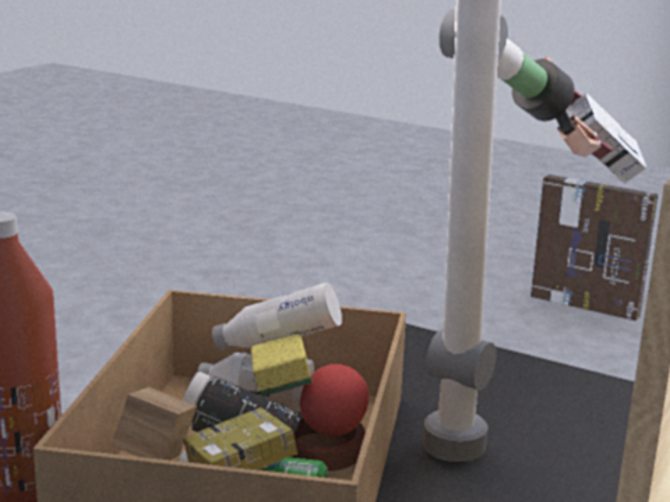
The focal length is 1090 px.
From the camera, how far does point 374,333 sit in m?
1.349

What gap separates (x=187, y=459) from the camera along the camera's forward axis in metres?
1.094

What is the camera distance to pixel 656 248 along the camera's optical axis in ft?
2.050

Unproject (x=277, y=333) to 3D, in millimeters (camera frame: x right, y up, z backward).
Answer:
(-68, -97, -1283)

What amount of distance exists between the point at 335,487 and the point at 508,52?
1.876 feet

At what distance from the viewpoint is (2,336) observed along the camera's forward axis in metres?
1.029

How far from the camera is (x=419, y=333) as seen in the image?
157.0 cm

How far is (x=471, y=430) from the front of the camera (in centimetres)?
123.8

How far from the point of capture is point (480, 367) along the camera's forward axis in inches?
47.30

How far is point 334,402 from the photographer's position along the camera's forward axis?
3.947ft

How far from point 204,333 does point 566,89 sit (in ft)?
1.782

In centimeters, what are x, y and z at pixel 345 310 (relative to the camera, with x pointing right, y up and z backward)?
(1.3, -7.3, -134.5)

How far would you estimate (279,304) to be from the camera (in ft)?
4.210

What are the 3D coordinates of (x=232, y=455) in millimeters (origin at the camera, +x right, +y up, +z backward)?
(-97, -194, -1037)
